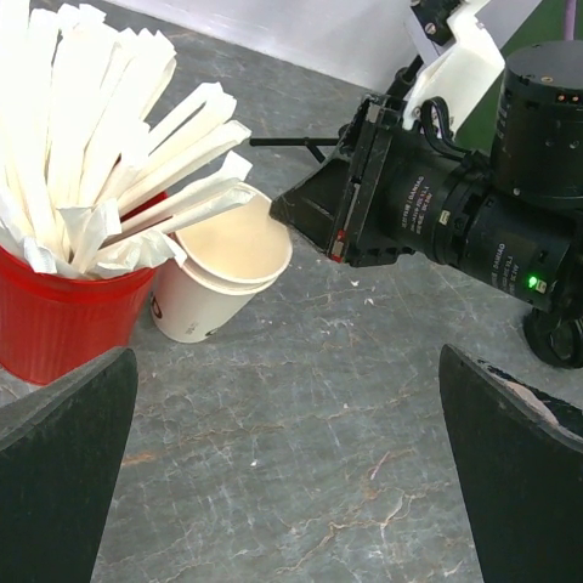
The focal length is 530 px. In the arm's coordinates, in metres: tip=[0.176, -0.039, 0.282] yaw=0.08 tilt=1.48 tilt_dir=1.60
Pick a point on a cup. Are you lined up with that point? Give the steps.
Cup: at (236, 243)
Going straight down, the gripper lands at: (127, 523)
Error right in the picture ≈ 0.033 m
Error up in the picture ≈ 0.178 m
Picture right, in the arm's axes = (cos(yaw), sin(yaw)) = (cos(0.08), sin(0.08)) = (0.997, 0.080)
Picture up, in the arm's axes = (-sin(yaw), cos(yaw)) = (-0.080, 0.997)
Move = error right × picture right + error up × picture up = 0.033 × (0.997, 0.080) + 0.178 × (-0.080, 0.997) = (0.019, 0.180) m
Goal = tip + move = (0.176, -0.039) + (0.019, 0.180) = (0.195, 0.141) m
Length of the move = √(0.019² + 0.180²) = 0.181 m
Lined up (within 0.02 m)? 0.181 ≥ 0.02, so no
